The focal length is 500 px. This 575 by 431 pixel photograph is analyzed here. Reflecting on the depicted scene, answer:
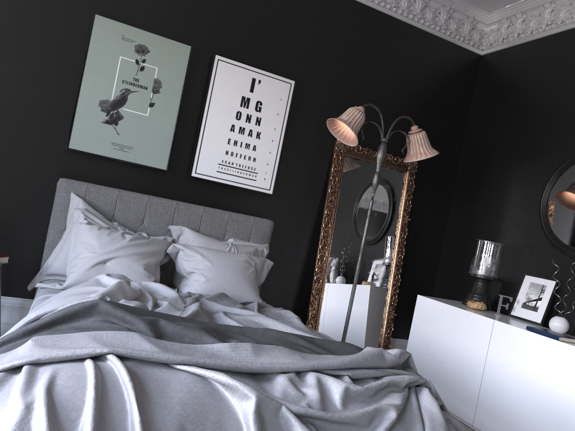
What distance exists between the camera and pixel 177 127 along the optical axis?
13.8ft

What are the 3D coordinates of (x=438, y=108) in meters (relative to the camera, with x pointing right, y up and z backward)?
(1.60, 1.24, -5.27)

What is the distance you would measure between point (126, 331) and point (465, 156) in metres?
4.41

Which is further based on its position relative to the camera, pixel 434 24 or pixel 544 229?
pixel 434 24

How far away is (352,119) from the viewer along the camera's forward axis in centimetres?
400

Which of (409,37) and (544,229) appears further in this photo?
(409,37)

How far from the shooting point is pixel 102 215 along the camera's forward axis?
12.6ft

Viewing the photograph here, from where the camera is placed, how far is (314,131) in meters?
4.71

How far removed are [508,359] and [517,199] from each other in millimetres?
1668

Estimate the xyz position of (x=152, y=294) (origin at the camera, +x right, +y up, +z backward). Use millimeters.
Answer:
(-798, -407, -2941)

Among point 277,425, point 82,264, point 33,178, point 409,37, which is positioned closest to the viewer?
point 277,425

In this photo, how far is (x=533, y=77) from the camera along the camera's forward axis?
15.6ft

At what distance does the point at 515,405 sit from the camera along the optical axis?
355cm

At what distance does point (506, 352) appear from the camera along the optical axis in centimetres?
370

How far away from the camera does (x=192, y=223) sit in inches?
163

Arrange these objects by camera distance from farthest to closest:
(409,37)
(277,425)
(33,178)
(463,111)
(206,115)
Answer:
(463,111), (409,37), (206,115), (33,178), (277,425)

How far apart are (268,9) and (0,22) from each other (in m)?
2.13

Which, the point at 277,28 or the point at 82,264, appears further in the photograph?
the point at 277,28

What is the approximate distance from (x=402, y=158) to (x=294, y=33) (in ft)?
5.38

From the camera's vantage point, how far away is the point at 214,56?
4213mm

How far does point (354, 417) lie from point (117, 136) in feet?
9.80

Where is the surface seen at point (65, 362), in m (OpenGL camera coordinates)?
(-0.79, -0.49, -1.77)

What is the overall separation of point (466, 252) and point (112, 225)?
3.46 meters
